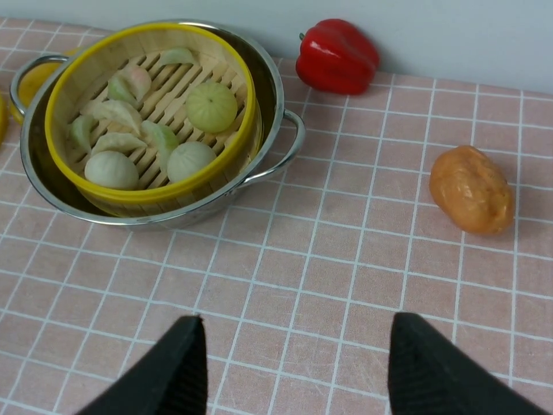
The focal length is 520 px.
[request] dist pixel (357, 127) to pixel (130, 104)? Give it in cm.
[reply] About 25.3 centimeters apart.
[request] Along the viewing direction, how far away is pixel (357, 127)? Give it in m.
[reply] The camera is 0.600 meters from pixel (357, 127).
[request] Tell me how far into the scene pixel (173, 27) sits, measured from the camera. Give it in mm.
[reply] It's about 579 millimeters away.
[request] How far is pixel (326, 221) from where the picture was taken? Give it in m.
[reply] About 0.539 meters from the camera.
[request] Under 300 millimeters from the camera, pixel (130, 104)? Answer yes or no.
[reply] no
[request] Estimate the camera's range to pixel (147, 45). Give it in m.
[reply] 0.602 meters from the camera.
